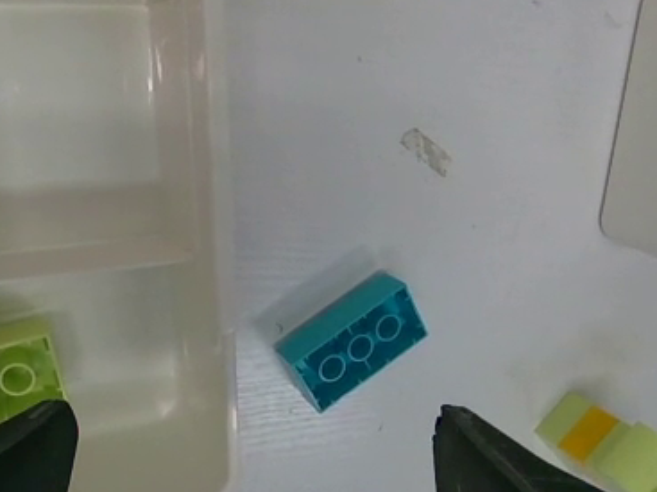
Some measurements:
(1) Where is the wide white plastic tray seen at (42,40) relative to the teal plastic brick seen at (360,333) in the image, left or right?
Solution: left
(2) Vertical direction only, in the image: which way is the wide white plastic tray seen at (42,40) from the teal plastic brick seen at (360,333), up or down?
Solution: up
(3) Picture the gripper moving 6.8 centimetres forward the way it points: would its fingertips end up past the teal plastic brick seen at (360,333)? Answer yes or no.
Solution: No.
